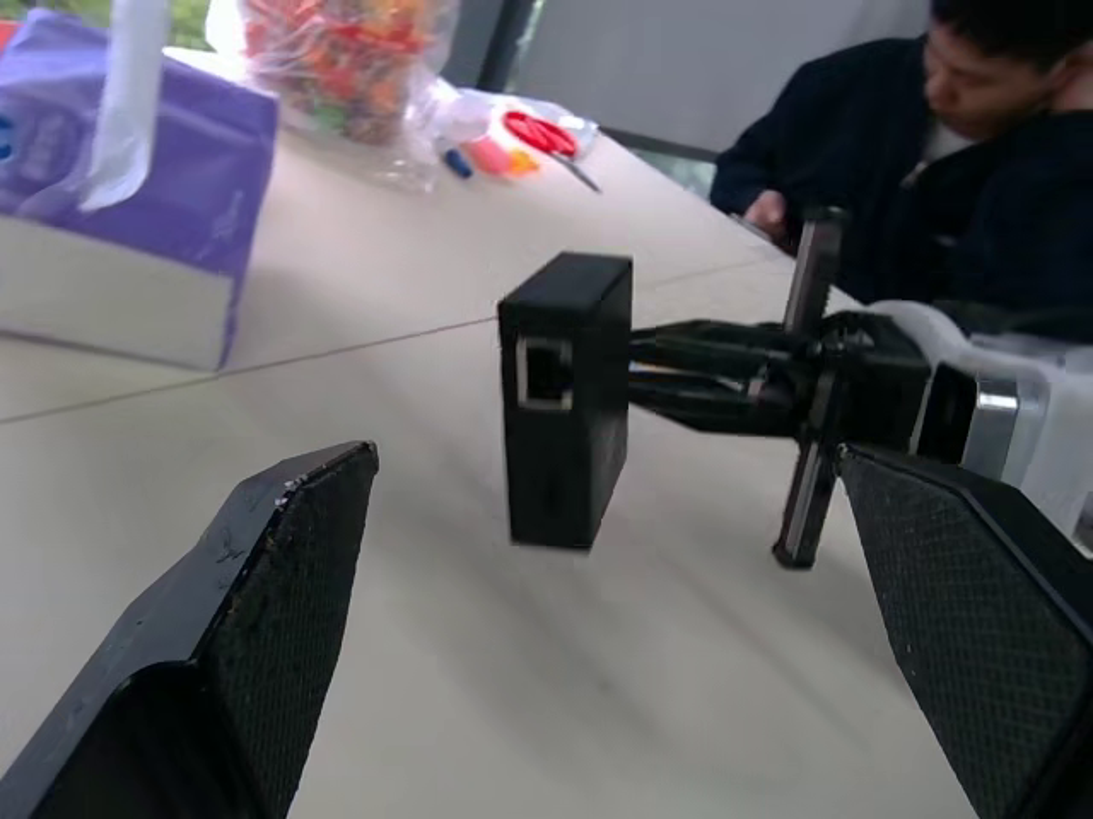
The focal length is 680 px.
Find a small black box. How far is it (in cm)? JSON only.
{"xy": [567, 316], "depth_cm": 14.2}
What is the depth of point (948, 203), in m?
0.887
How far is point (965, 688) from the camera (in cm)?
7.0
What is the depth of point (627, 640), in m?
0.247
